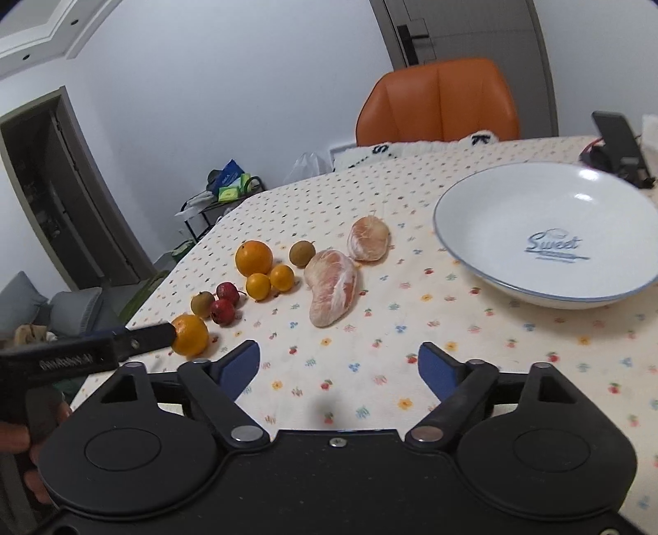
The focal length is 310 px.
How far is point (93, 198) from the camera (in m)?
2.010
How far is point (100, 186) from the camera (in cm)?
193.1
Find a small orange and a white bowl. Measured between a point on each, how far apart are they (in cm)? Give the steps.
Small orange: pixel (252, 255), depth ~ 31.0 cm
White bowl: pixel (556, 235), depth ~ 21.4 cm
Offset across the image ~ 27.6 cm
Depth offset = 31.0 - 21.4 = 9.6 cm
Straight-line distance = sqrt(offset across the image**2 + depth offset**2) = sqrt(27.6**2 + 9.6**2) = 29.2 cm
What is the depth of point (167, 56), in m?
1.441
